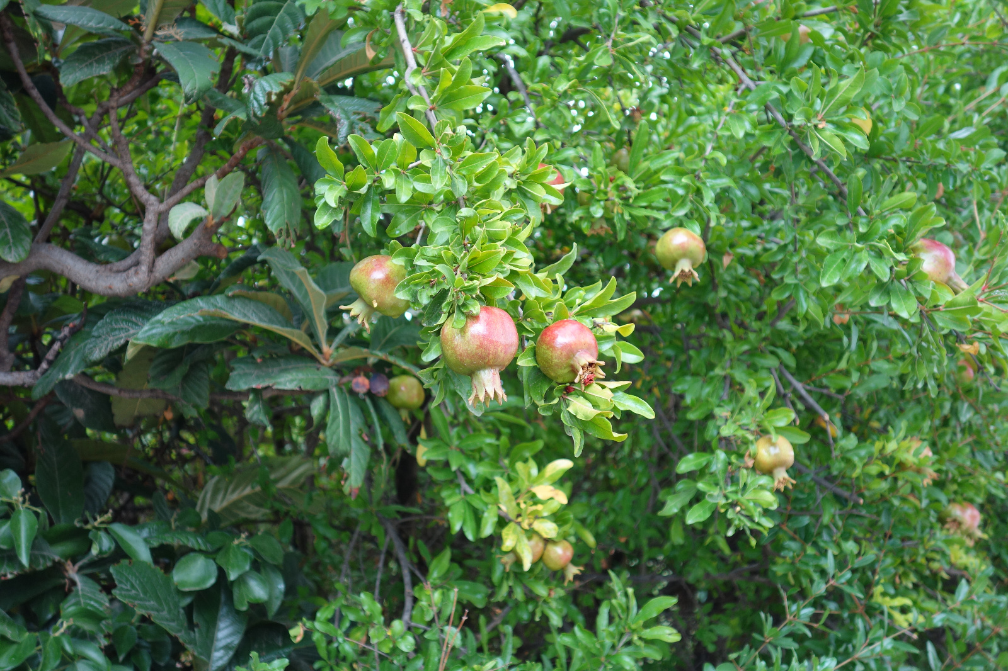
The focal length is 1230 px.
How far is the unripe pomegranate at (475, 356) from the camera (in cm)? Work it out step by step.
Edges: (482, 306), (481, 401)
Actual span ≈ 9.9 cm
Span in the image = √((482 - 481)² + (401 - 306)²) = 95 px
Depth = focal length · actual span / span in the image = 1230 · 9.9 / 95 = 128.2 cm
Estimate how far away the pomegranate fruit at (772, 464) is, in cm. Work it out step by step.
Edges: (781, 435), (781, 491)
Actual span ≈ 8.4 cm
Span in the image = 491 - 435 = 56 px
Depth = focal length · actual span / span in the image = 1230 · 8.4 / 56 = 184.5 cm
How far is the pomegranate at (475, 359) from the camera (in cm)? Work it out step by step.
Edges: (482, 306), (482, 401)
Actual span ≈ 9.9 cm
Span in the image = 401 - 306 = 95 px
Depth = focal length · actual span / span in the image = 1230 · 9.9 / 95 = 128.2 cm
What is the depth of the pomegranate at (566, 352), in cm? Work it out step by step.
Edges: (537, 362), (604, 362)
Actual span ≈ 7.0 cm
Span in the image = 604 - 537 = 67 px
Depth = focal length · actual span / span in the image = 1230 · 7.0 / 67 = 128.5 cm
